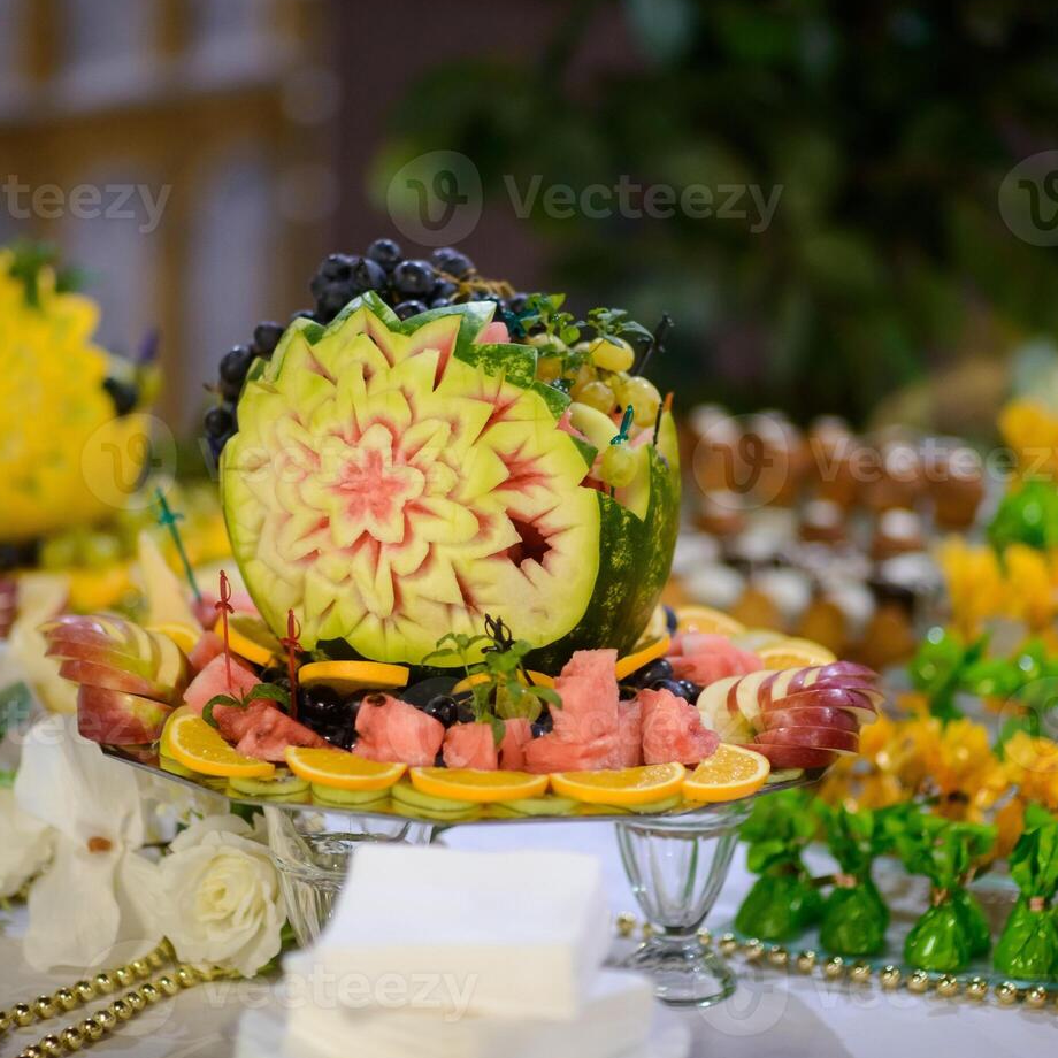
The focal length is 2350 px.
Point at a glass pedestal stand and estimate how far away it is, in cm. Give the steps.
Pixel: (681, 899)
Endpoints: (680, 815), (683, 1006)
Apparent size = sqrt((683 - 680)**2 + (1006 - 815)**2) = 191 px
Real size ~ 10.0 cm
Distance from the camera = focal length * real size / apparent size = 2350 * 10.0 / 191 = 123.0 cm
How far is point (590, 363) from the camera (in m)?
1.260
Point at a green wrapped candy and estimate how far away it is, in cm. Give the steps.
Pixel: (1036, 895)
Endpoints: (1024, 978), (1051, 815)
Apparent size = sqrt((1051 - 1024)**2 + (978 - 815)**2) = 165 px
Real size ~ 8.9 cm
Distance from the camera = focal length * real size / apparent size = 2350 * 8.9 / 165 = 126.8 cm
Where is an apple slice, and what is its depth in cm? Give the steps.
Pixel: (115, 657)
Endpoints: (39, 629), (184, 679)
Apparent size = sqrt((184 - 39)**2 + (679 - 629)**2) = 153 px
Real size ~ 7.9 cm
Distance from the camera = focal length * real size / apparent size = 2350 * 7.9 / 153 = 121.3 cm
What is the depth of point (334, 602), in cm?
120.1
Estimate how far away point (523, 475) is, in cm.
118.5
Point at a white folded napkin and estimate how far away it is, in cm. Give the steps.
Pixel: (468, 930)
Endpoints: (323, 934), (607, 934)
Apparent size = 607 - 323 = 284 px
Real size ~ 12.0 cm
Distance from the camera = focal length * real size / apparent size = 2350 * 12.0 / 284 = 99.3 cm
